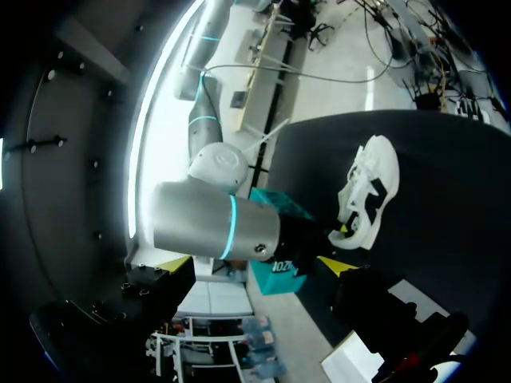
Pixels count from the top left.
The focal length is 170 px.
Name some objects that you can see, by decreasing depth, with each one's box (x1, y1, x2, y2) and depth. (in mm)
- clear plastic bottle: [241, 316, 271, 334]; 1954 mm
- teal box: [249, 188, 313, 295]; 502 mm

